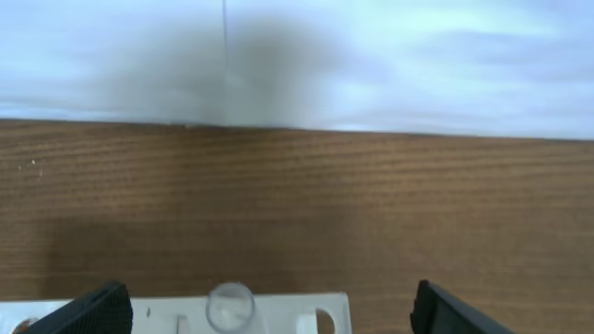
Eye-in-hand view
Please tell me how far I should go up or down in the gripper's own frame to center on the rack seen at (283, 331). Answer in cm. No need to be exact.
5 centimeters down.

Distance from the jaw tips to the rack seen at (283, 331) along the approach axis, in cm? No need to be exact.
Approximately 3 centimeters.

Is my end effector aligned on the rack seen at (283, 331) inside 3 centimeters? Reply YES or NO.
NO.

